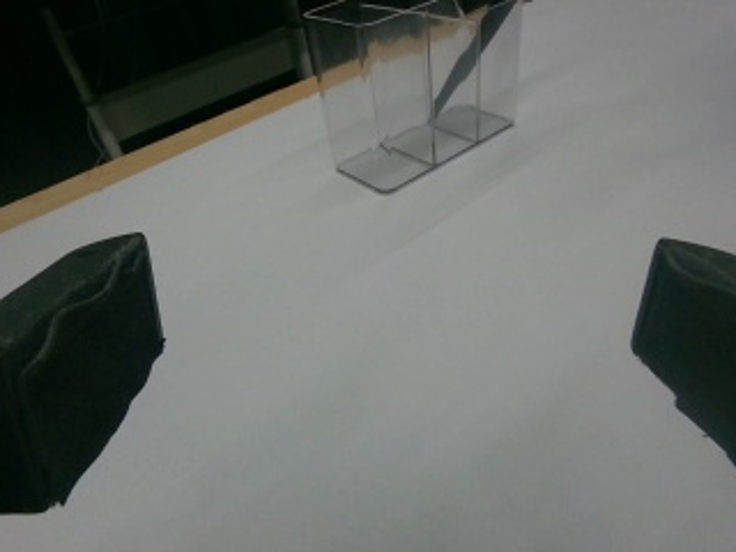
### Depth to the organizer, please. Use centimeters. Answer in a sentence.
Looking through the camera, the organizer is about 29.3 centimetres away.

### please estimate depth for the point at (x=564, y=258)
Use centimeters. Answer in a sentence.
The photo places the point at (x=564, y=258) at a depth of 25.1 centimetres.

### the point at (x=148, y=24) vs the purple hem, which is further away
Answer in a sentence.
I can't answer that: there isn't a purple hem in the photo.

